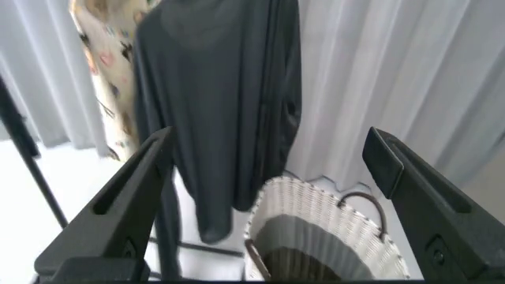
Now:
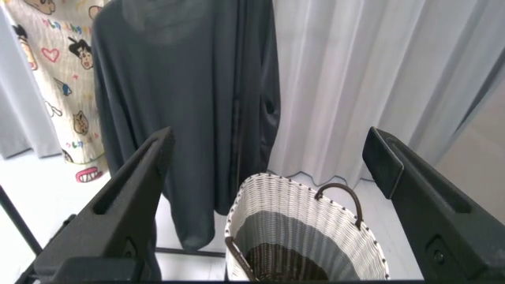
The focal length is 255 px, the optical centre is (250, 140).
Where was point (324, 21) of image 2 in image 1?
[356, 24]
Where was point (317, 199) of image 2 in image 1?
[339, 207]
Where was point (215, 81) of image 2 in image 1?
[243, 85]
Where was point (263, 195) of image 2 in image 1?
[285, 199]
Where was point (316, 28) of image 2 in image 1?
[348, 31]
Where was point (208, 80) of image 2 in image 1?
[237, 83]
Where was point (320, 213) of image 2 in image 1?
[342, 221]
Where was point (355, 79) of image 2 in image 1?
[386, 84]
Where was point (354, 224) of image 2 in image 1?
[378, 236]
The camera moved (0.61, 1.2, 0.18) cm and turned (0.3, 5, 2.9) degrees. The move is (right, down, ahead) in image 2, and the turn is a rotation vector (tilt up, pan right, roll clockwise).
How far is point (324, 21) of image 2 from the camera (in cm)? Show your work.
Same point in image 1: (356, 24)
Lens distortion: small
With the camera's turn undone = (356, 24) rotated by (-0.3, -5, -2.9) degrees = (325, 25)
Parallax in y = 25 - 21 = 4 px, too small to triangulate
Depth ~ 104.9 cm
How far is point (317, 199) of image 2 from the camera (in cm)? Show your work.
Same point in image 1: (339, 207)
Lens distortion: small
With the camera's turn undone = (339, 207) rotated by (-0.3, -5, -2.9) degrees = (318, 203)
Parallax in y = 203 - 199 = 4 px, too small to triangulate
Depth ~ 75.7 cm
